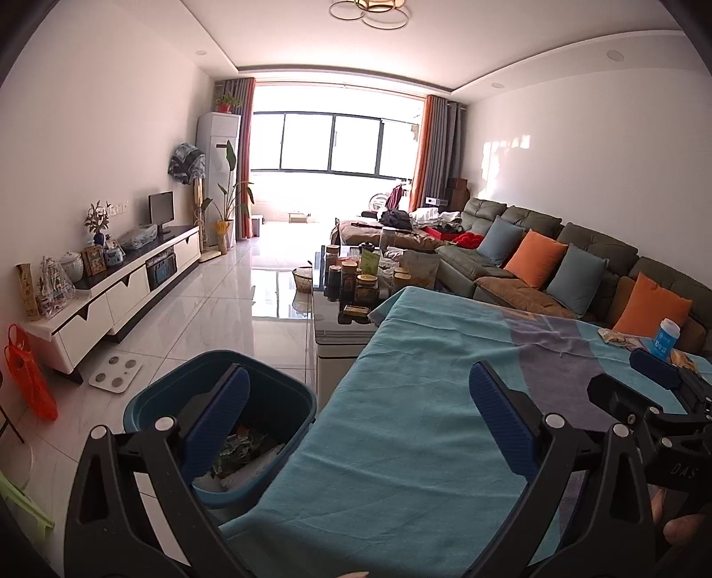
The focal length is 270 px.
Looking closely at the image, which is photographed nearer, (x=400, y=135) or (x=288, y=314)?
(x=288, y=314)

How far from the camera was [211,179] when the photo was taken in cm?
267.7

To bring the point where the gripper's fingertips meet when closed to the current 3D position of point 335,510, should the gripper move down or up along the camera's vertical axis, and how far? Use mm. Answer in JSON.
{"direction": "down", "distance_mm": 103}

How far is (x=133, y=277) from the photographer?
1.34 meters

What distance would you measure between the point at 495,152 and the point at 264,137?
3829 millimetres

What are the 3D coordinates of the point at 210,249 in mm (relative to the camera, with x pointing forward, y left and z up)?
(2874, 1747, 453)

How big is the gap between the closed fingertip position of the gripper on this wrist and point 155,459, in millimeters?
101

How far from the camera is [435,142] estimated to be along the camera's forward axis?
3.38 metres

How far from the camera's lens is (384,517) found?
12.5cm

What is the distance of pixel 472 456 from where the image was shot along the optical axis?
0.564 feet

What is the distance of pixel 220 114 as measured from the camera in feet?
8.15

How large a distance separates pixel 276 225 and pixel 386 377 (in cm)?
486.7

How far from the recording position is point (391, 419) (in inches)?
8.22

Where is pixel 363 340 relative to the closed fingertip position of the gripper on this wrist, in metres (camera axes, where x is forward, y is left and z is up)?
(0.774, -0.015, -0.141)

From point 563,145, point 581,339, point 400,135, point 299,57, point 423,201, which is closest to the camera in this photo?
point 581,339

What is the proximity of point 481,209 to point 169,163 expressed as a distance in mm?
3363

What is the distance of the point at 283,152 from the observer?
173.24 inches

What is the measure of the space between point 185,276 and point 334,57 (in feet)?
9.46

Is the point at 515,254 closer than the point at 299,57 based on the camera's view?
Yes

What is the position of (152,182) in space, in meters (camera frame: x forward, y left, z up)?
(1.863, 1.909, 0.974)

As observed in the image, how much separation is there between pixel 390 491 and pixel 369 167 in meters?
5.20

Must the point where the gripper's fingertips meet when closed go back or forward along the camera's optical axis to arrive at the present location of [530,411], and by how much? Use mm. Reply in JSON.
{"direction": "back", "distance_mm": 61}

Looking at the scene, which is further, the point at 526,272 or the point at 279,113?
the point at 279,113

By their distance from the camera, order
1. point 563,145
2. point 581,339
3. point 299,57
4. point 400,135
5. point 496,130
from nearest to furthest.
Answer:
point 581,339
point 563,145
point 299,57
point 496,130
point 400,135

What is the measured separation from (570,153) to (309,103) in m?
4.04

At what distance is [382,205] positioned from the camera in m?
4.42

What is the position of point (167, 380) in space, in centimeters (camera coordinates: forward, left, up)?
(26.7, 24.0, -11.7)
